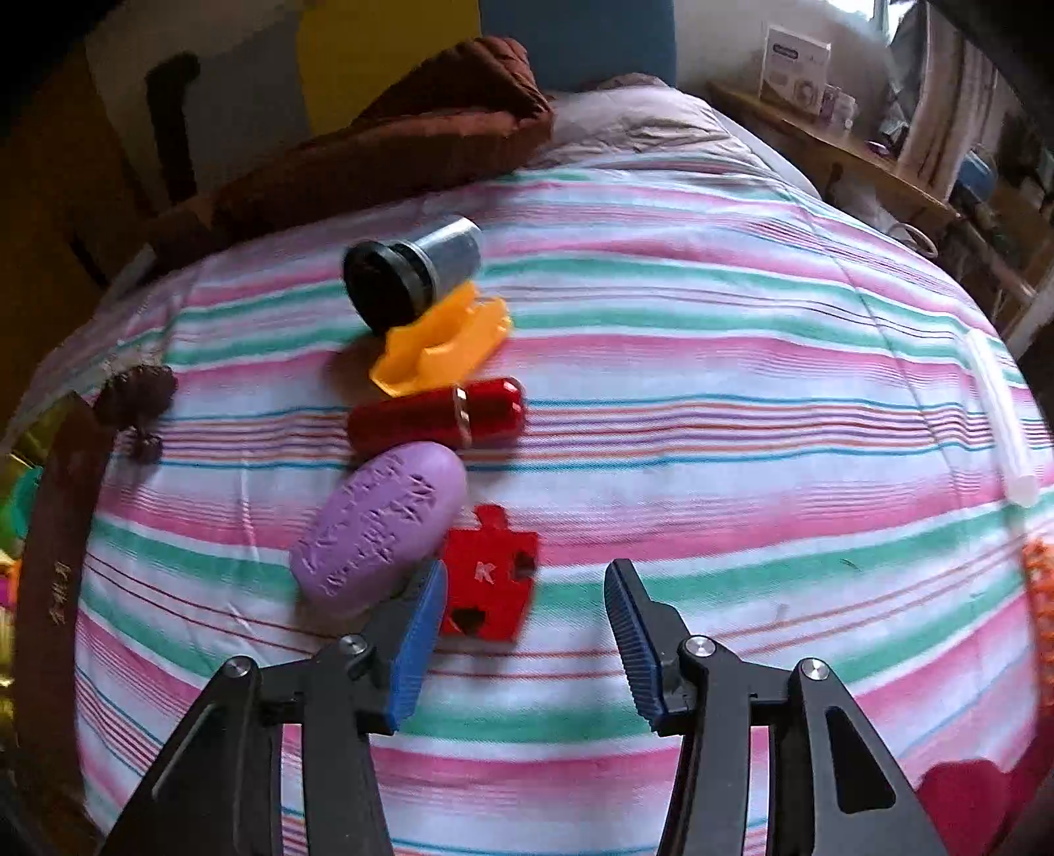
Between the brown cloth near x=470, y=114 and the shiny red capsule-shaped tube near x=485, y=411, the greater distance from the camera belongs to the brown cloth.
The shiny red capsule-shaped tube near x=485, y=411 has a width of 21 millimeters.
